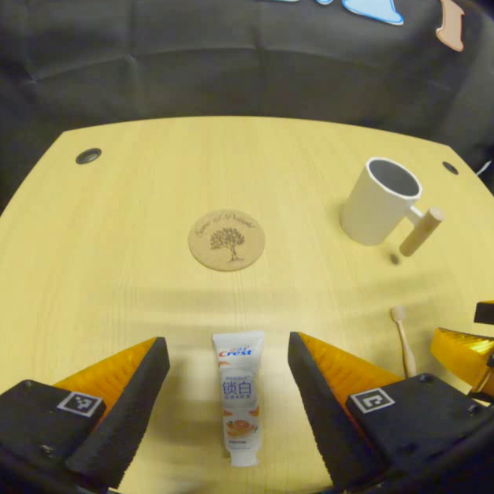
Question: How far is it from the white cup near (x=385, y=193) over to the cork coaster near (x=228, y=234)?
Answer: 20 cm.

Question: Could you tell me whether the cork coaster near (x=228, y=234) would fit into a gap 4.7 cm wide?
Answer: No.

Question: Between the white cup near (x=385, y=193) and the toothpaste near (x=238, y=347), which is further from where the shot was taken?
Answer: The white cup.

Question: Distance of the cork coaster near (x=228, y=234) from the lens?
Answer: 31 cm.

